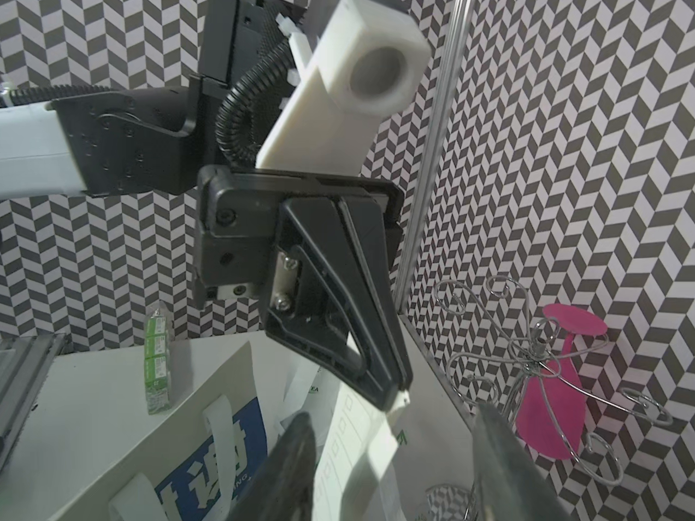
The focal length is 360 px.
vertical error from the tool axis to the receipt at pixel (348, 447), wrist view:
down by 52 millimetres
end effector lateral offset to the receipt at pixel (348, 447):
left by 9 millimetres
the receipt at pixel (348, 447) camera depth:
144 millimetres
